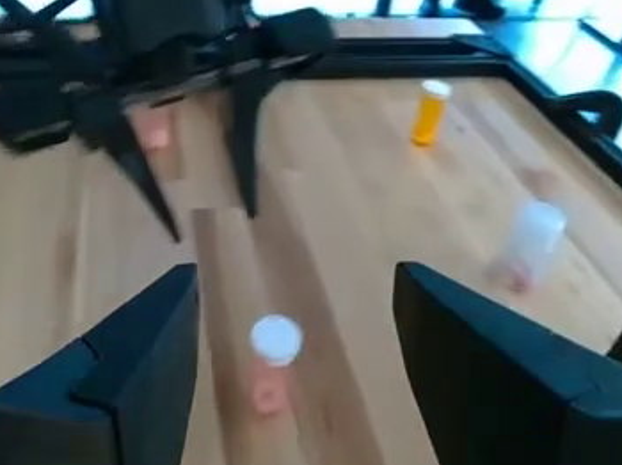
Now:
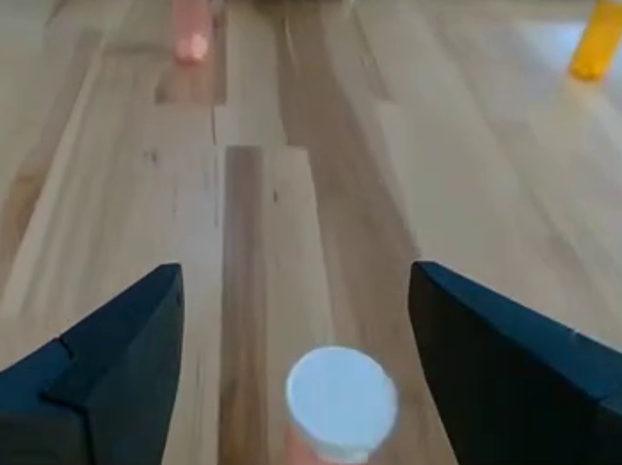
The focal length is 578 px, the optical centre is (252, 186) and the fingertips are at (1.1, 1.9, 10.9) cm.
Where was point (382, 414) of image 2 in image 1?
[295, 342]
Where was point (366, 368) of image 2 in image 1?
[288, 324]
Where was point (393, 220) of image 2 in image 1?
[303, 253]
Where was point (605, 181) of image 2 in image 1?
[427, 216]
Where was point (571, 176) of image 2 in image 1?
[407, 214]
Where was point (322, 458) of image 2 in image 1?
[268, 364]
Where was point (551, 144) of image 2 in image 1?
[397, 193]
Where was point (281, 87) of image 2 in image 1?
[222, 164]
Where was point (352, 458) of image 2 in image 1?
[282, 362]
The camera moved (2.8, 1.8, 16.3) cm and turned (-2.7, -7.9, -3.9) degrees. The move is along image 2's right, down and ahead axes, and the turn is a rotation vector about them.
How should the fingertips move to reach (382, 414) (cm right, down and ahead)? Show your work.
In image 1: (295, 342)
Lens distortion: small
Without the rotation = (295, 342) rotated by (2.7, 7.9, 3.9) degrees = (365, 321)
Parallax in y = 321 − 414 = -93 px
Pixels from centre = 321 − 186 = 135 px
Depth = (focal length × move down − pixels from centre × move ahead) / parallax = (578 × 1.8 − 135 × 16.3) / (-93) = (1040.4 − 2200.5) / (-93) = -1160.1 / (-93) = 12.5 cm
Right of the camera = (x − centre x) × depth / focal length = (382 − 252) × 12.5 / 578 = 2.8 cm
Down from the camera = (y − centre y) × depth / focal length = (414 − 186) × 12.5 / 578 = 4.9 cm
From the fingertips = (right, down, depth) − fingertips = (2.8, 4.9, 12.5) − (1.1, 1.9, 10.9) = (1.7, 3.0, 1.6) cm
Would the fingertips close on that exact spot? no
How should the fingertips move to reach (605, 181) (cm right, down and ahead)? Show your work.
In image 1: (427, 216)
Lens distortion: small
Without the rotation = (427, 216) rotated by (2.7, 7.9, 3.9) degrees = (516, 205)
Parallax in x = 516 − 605 = -89 px
Pixels from centre = 516 − 252 = 264 px
Depth = (focal length × move right − pixels from centre × move ahead) / parallax = (578 × 2.8 − 264 × 16.3) / (-89) = (1618.4 − 4303.2) / (-89) = -2684.8 / (-89) = 30.2 cm
Right of the camera = (x − centre x) × depth / focal length = (605 − 252) × 30.2 / 578 = 18.4 cm
Down from the camera = (y − centre y) × depth / focal length = (181 − 186) × 30.2 / 578 = -0.3 cm
From the fingertips = (right, down, depth) − fingertips = (18.4, -0.3, 30.2) − (1.1, 1.9, 10.9) = (17.3, -2.2, 19.3) cm
Would the fingertips close on that exact spot? no
